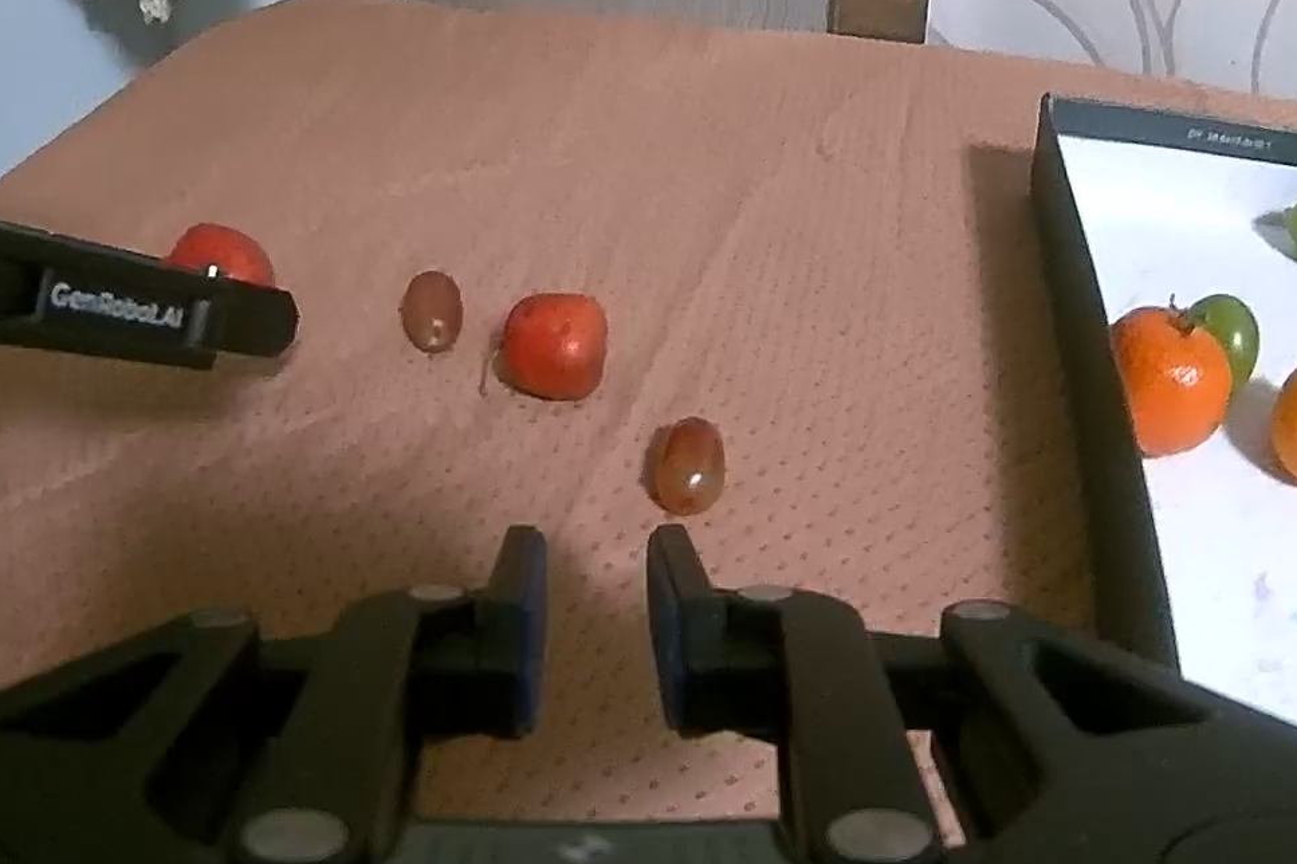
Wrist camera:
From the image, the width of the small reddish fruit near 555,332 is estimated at 29 millimeters.
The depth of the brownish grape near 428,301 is 302 millimeters.
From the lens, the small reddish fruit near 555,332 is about 270 millimeters away.
